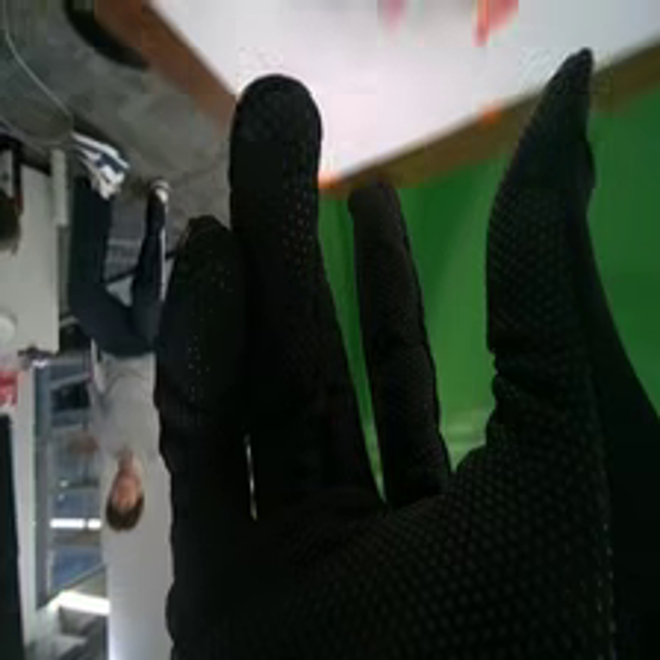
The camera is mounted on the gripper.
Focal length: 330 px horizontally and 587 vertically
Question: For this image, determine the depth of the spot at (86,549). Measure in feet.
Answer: 12.0ft

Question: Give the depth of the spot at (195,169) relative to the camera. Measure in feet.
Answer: 6.8ft

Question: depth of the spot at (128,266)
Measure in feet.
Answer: 9.4ft

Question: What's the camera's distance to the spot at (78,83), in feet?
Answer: 4.8ft

